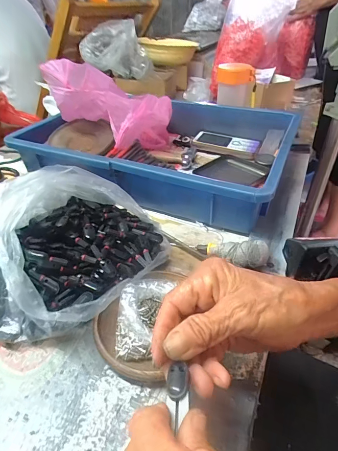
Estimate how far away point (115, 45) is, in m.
0.737
